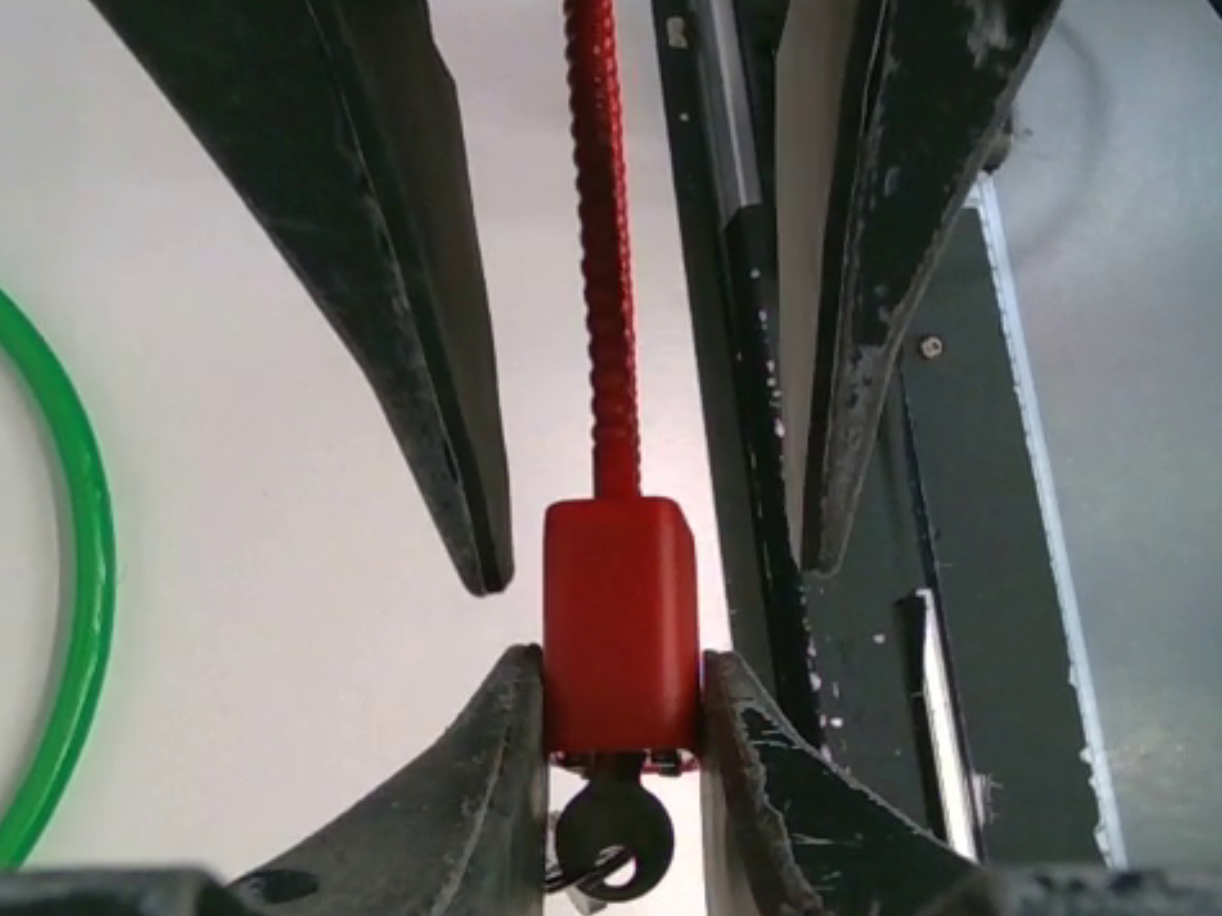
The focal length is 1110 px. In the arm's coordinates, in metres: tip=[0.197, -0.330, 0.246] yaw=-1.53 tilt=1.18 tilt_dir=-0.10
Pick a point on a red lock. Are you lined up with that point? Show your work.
Red lock: pixel (621, 613)
Going straight down, the gripper lands at: (627, 673)
Offset right in the image ≈ -0.008 m
Offset up in the image ≈ 0.003 m
Image right, in the arm's axes = (cos(yaw), sin(yaw)) = (cos(-1.53), sin(-1.53)) = (0.041, -0.999)
Image up, in the arm's axes = (-sin(yaw), cos(yaw)) = (0.999, 0.041)
Move = offset right × image right + offset up × image up = -0.008 × (0.041, -0.999) + 0.003 × (0.999, 0.041) = (0.003, 0.008) m
Target = tip + move = (0.197, -0.330) + (0.003, 0.008) = (0.200, -0.322) m
Length of the move = √(0.003² + 0.008²) = 0.009 m
Lined up (within 0.02 m)? 0.009 < 0.02, so yes
